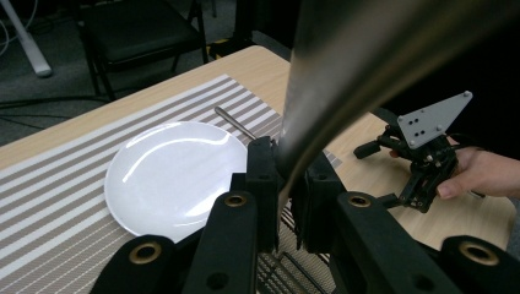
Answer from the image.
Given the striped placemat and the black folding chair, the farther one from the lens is the black folding chair.
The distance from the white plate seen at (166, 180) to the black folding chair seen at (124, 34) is 84.2 cm.
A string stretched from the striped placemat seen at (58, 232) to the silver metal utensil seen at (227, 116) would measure 28.5 cm.
